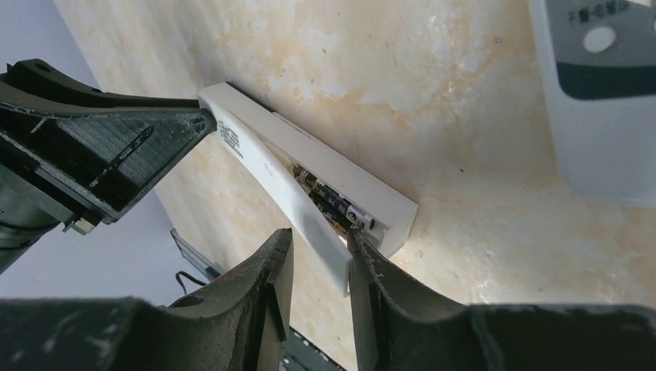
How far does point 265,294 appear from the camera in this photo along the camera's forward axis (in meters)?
0.090

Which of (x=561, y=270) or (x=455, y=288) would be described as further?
(x=455, y=288)

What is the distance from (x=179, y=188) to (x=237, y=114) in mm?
354

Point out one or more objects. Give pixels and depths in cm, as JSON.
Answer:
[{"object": "lid", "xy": [309, 220], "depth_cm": 14.1}, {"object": "batteries", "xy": [329, 199], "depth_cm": 15.1}]

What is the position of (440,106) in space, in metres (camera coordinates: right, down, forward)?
(0.039, -0.028, 0.116)

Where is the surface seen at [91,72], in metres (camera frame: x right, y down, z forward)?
(-0.435, -0.212, 0.608)

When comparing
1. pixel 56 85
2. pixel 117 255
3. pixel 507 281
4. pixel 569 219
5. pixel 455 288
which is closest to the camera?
pixel 569 219

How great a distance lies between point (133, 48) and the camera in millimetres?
340

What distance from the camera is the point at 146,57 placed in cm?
32.2

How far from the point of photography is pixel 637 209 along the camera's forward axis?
87mm

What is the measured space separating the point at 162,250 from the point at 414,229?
2.394 feet

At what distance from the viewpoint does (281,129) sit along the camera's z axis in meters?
0.177

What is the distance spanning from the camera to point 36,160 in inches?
6.84

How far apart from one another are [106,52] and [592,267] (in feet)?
1.758

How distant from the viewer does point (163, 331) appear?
1.60 inches

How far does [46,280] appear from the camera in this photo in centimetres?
61.7

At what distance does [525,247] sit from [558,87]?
0.064 metres

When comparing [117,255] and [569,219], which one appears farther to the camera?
[117,255]
